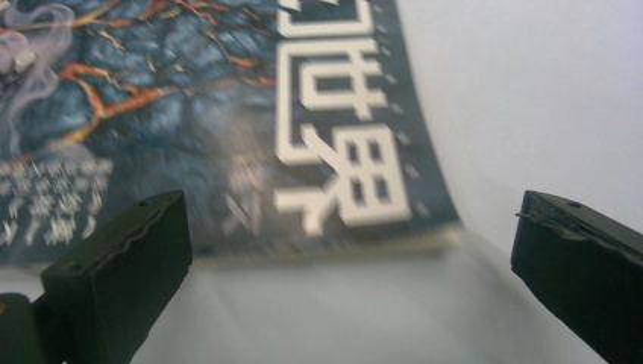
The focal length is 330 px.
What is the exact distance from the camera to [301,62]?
0.143 metres

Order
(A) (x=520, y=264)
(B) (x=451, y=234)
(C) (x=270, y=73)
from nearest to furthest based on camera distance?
1. (A) (x=520, y=264)
2. (B) (x=451, y=234)
3. (C) (x=270, y=73)

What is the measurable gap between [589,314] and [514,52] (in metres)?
0.119

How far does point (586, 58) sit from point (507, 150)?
0.061 m

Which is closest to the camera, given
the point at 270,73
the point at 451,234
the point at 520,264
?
the point at 520,264

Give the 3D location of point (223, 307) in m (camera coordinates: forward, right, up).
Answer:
(0.106, -0.031, -0.041)

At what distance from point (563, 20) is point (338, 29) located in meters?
0.104

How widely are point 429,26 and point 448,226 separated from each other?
97mm

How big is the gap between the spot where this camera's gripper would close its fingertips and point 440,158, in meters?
0.042

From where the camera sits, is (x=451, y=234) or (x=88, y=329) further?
(x=451, y=234)

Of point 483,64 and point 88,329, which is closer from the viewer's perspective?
point 88,329

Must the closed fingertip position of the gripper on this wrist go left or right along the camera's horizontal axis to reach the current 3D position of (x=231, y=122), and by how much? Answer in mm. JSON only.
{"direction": "left", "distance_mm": 44}

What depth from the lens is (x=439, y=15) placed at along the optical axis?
0.508 ft

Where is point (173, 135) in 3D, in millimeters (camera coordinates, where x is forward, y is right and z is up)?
(112, -50, 16)

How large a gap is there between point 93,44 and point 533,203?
0.174 meters

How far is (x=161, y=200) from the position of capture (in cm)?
8.1

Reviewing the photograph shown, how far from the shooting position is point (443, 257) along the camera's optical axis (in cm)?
11.2

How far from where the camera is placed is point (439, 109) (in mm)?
134

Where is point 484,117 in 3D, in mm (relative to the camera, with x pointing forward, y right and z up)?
(132, 66, 26)

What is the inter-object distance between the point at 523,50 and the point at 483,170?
0.212 feet

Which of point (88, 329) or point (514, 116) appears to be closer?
point (88, 329)

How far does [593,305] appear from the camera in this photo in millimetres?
66

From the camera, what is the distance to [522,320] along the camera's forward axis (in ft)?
0.339

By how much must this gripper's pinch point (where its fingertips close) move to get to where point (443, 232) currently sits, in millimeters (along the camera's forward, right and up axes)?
(2, 34, -11)

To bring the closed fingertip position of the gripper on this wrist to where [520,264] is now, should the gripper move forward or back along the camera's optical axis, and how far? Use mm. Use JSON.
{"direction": "back", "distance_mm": 30}

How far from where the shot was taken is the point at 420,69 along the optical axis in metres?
0.143

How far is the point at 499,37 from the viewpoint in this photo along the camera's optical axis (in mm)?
149
